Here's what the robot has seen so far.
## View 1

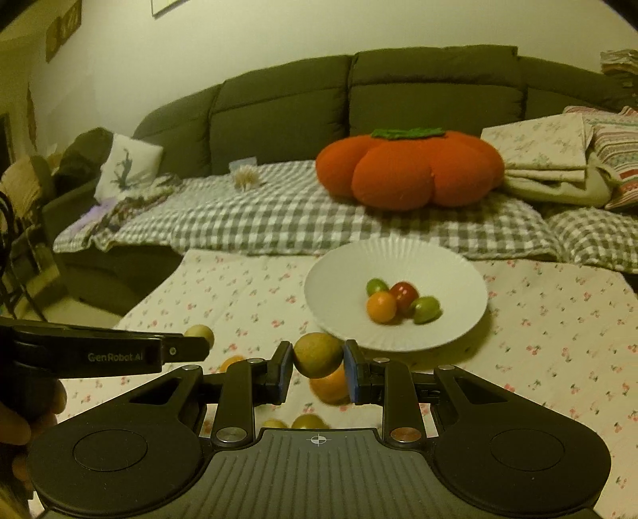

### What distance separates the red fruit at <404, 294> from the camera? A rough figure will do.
0.31 metres

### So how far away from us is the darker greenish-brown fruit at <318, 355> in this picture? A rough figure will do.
0.13 metres

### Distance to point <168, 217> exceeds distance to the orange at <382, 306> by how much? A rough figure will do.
0.34 metres

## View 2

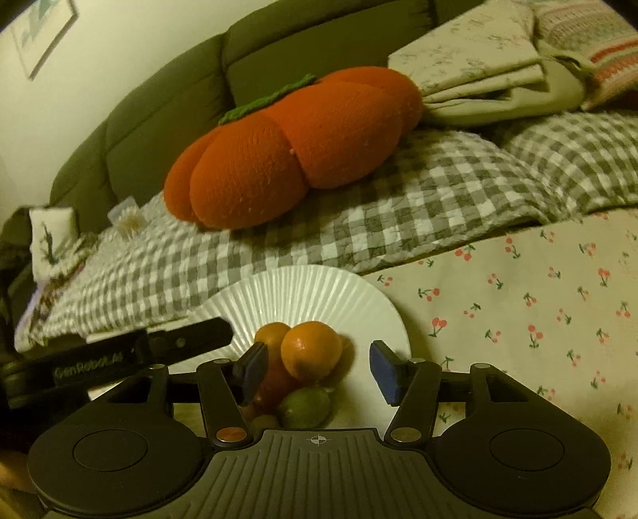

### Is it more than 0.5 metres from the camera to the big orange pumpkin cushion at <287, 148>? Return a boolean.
false

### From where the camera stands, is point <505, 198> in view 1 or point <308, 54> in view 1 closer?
point <505, 198> in view 1

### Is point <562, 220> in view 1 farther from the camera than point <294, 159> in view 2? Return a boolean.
true

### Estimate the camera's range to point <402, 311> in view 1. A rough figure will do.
0.31 metres

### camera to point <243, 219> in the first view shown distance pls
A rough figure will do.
0.53 metres

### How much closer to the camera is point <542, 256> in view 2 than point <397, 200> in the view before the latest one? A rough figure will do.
0.23 metres

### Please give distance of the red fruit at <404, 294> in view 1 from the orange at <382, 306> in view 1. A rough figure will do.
0.03 metres

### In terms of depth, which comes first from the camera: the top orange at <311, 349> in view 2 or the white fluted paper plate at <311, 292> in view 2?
the top orange

